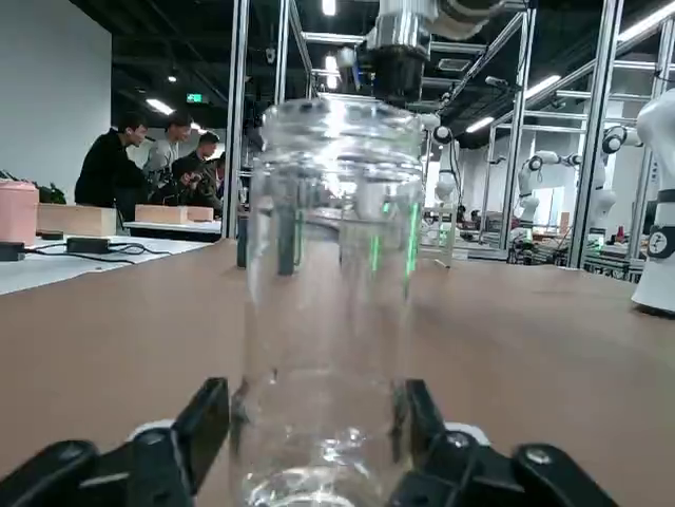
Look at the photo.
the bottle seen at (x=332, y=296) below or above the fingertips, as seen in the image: above
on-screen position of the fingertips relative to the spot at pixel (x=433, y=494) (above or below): above
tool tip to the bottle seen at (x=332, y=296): 0.063 meters
